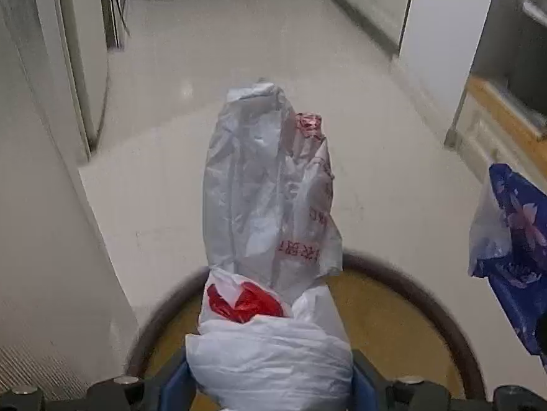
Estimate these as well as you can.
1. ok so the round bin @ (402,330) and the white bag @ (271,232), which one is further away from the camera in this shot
the round bin
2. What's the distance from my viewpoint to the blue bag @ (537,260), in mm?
182 millimeters
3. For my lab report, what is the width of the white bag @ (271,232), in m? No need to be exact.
0.04 meters
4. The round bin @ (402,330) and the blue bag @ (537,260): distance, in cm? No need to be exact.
20 centimeters
